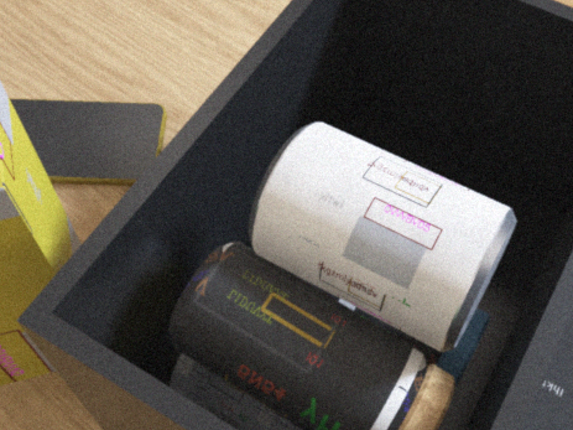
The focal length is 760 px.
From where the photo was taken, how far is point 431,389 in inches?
13.82

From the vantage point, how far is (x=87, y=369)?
0.32 m

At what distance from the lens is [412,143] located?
1.877 feet

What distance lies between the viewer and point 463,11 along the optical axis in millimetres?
446

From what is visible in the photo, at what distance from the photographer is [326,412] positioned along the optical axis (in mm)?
349

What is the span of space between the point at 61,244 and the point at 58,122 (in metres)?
0.19

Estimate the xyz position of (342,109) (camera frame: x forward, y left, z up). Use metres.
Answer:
(0.570, -0.042, 0.080)

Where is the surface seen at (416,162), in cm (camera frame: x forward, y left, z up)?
(56.4, -9.7, 3.9)

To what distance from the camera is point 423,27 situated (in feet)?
1.55

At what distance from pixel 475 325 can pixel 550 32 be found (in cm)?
17.1

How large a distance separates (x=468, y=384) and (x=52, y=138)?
0.35 m

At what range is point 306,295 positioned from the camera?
367 mm

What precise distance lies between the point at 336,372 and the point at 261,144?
0.524 ft

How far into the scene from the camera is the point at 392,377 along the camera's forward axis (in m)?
0.35
